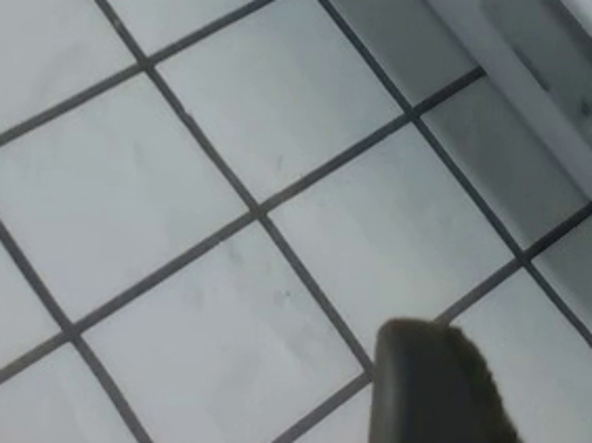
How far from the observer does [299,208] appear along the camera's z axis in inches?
10.40

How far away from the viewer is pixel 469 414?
0.094m

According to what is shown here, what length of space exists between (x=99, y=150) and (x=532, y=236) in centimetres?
9.7

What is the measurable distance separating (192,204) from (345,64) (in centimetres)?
5.2

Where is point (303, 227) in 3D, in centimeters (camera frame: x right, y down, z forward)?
(0.2, 0.1, 26.3)

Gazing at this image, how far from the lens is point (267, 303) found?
0.253m

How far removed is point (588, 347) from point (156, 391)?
0.317 feet

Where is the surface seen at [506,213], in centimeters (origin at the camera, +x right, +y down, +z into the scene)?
(4.5, -0.2, 28.4)

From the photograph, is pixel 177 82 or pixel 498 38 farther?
pixel 498 38

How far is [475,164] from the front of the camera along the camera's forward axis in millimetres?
286

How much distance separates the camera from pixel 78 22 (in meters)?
0.260

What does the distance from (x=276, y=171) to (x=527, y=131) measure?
64mm

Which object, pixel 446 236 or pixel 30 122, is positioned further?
pixel 446 236

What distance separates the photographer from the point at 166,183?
0.254 m

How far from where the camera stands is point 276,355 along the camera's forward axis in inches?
9.84

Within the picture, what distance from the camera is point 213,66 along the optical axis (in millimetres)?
269

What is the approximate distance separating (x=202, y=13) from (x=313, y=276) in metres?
0.062

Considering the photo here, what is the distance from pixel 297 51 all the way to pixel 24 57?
6.1 centimetres

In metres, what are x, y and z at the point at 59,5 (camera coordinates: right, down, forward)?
(-0.049, -0.045, 0.259)

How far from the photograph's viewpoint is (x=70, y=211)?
24.4cm

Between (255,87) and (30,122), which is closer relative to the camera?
(30,122)
